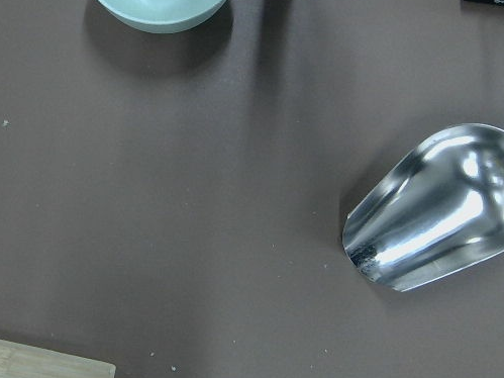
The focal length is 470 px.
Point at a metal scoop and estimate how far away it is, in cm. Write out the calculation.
Position in the image: (436, 216)
Opposite edges: (411, 151), (459, 269)
Span in the image = √((459 − 411)² + (269 − 151)²) = 127 px
Physical span ≈ 9.2 cm
Depth = focal length × physical span ÷ span in the image = 470 × 9.2 ÷ 127 = 34.0 cm
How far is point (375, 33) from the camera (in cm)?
41.6
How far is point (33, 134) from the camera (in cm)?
40.5
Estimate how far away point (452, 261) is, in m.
0.346
